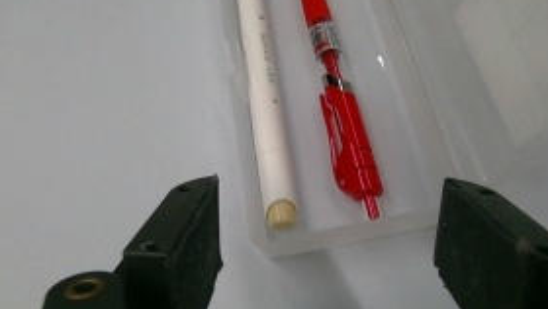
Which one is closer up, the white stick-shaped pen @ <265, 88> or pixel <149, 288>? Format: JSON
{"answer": "pixel <149, 288>"}
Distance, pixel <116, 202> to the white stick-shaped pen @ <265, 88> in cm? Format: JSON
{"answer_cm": 7.9}
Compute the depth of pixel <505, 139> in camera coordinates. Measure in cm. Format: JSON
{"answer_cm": 12.5}
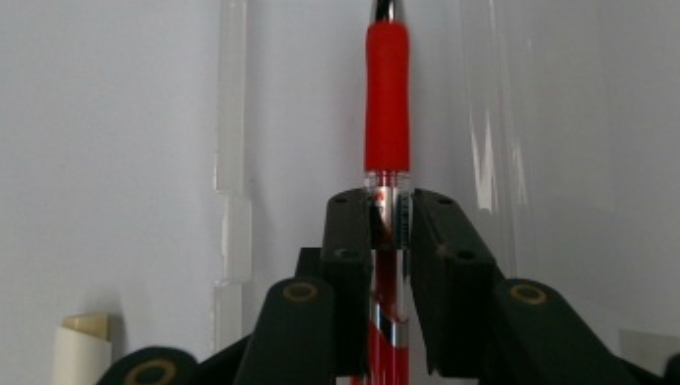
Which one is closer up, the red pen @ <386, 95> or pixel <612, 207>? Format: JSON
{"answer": "red pen @ <386, 95>"}
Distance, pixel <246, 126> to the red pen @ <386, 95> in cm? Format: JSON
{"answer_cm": 4.9}
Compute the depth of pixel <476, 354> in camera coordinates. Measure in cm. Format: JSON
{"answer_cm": 7.4}
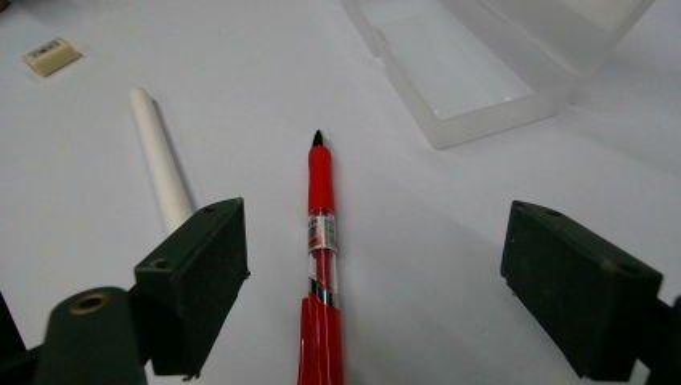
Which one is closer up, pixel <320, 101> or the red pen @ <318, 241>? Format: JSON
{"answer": "red pen @ <318, 241>"}
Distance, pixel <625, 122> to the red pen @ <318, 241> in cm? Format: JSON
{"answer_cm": 16.0}
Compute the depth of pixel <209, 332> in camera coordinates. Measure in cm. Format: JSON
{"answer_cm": 7.4}
